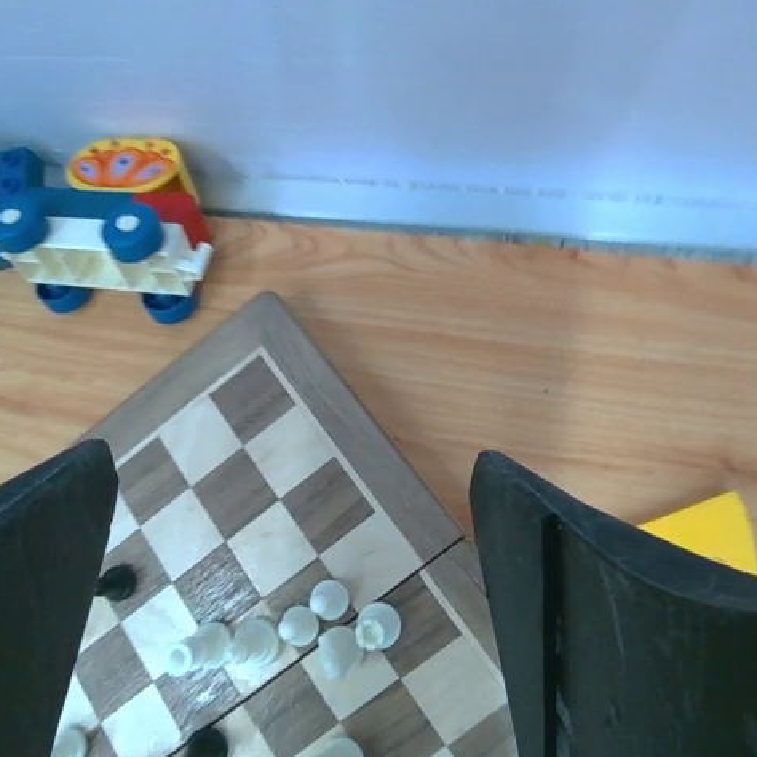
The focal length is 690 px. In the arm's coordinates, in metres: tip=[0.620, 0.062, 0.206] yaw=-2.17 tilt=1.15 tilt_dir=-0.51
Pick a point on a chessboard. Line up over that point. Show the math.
Chessboard: pixel (275, 499)
Spot straight below the gripper: (377, 508)
Offset right in the picture ≈ -0.044 m
Offset up in the picture ≈ 0.005 m
Picture right, in the arm's axes = (cos(yaw), sin(yaw)) = (cos(-2.17), sin(-2.17)) = (-0.564, -0.826)
Picture up, in the arm's axes = (-sin(yaw), cos(yaw)) = (0.826, -0.564)
Move = offset right * picture right + offset up * picture up = -0.044 * (-0.564, -0.826) + 0.005 * (0.826, -0.564) = (0.029, 0.034) m
Goal = tip + move = (0.620, 0.062) + (0.029, 0.034) = (0.649, 0.096) m
Distance to move = sqrt(0.029^2 + 0.034^2) = 0.045 m
Lined up before the move (within 0.02 m)? 0.045 >= 0.02, so no
